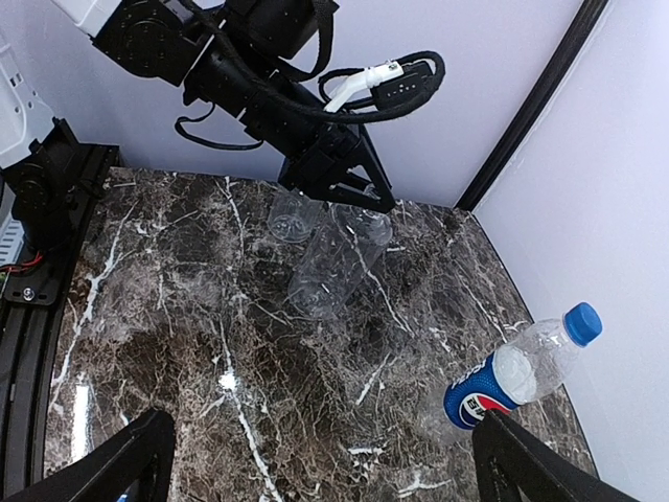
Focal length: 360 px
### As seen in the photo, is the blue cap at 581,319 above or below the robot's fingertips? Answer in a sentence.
The blue cap at 581,319 appears above the robot's fingertips in the photo.

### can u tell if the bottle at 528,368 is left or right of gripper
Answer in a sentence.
With respect to the fingers, the bottle at 528,368 is located on the right.

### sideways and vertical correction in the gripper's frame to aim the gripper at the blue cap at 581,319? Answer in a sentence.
To line the gripper up with the blue cap at 581,319 in its own frame, it should move 18.5 centimetres to the right and 4.8 centimetres down.

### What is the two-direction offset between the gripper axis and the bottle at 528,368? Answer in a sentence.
In the gripper's frame, pointing the fingers straight at the bottle at 528,368 calls for a shift of 16.2 centimetres to the right and 10.3 centimetres down.

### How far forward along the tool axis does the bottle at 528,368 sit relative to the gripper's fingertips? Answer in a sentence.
The forward distance from the fingertips along the tool axis to the bottle at 528,368 is 11.9 centimetres.

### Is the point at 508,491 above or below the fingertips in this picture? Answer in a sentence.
The point at 508,491 appears below the fingertips in the picture.

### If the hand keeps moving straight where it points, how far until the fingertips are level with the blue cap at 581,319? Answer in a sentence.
In the gripper's forward direction, the gap from the tips to the blue cap at 581,319 measures 10.7 centimetres.

